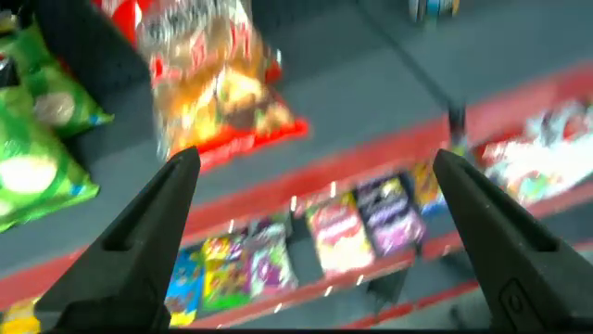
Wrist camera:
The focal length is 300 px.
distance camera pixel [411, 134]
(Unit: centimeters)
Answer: ~32.6 cm
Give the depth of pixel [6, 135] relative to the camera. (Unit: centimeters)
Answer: ~31.4 cm
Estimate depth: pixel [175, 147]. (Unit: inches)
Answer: ~13.6 in
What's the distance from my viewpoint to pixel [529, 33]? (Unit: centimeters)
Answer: ~36.1 cm
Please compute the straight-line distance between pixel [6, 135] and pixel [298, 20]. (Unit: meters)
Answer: ~0.419 m
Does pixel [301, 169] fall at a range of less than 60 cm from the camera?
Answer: yes
